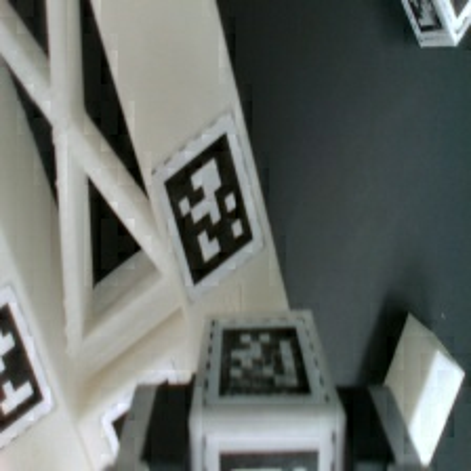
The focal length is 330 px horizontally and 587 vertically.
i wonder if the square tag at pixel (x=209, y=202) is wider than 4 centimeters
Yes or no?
no
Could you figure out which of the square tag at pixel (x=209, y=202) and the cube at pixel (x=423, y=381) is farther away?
the cube
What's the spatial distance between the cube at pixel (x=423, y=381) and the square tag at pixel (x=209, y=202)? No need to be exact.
16 centimeters
